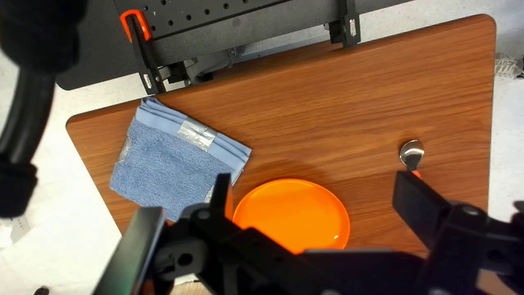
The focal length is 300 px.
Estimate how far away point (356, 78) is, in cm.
39.1
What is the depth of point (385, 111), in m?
0.406
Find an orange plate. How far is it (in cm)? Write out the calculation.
Location: (292, 213)
Endpoints: (249, 191), (349, 238)
Span in the image = √((349 - 249)² + (238 - 191)²) = 110 px
Physical span ≈ 17.9 cm
Distance = focal length × physical span / span in the image = 300 × 17.9 / 110 = 48.8 cm
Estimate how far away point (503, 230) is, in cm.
11.3
